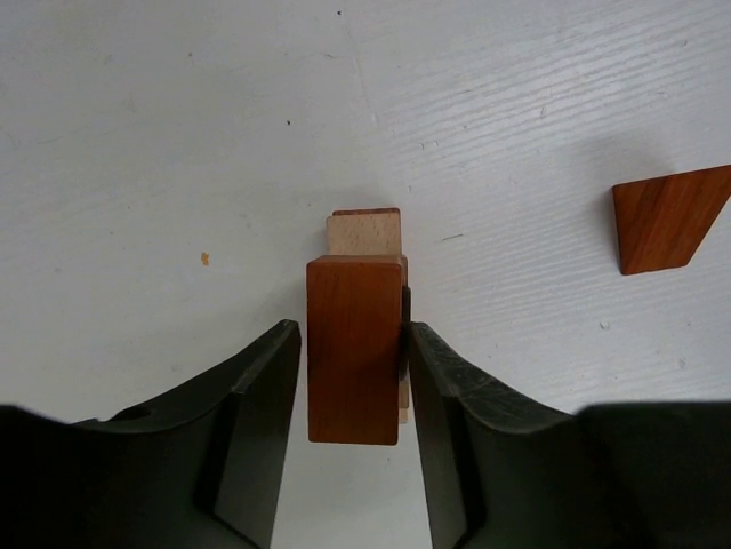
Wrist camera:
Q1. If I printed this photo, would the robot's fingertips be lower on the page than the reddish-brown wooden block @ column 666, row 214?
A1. yes

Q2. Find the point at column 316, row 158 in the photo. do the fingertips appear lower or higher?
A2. lower

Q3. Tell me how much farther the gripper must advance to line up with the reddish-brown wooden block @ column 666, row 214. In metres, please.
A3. 0.047 metres

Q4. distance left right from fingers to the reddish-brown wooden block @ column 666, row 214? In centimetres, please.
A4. right 12.3 centimetres

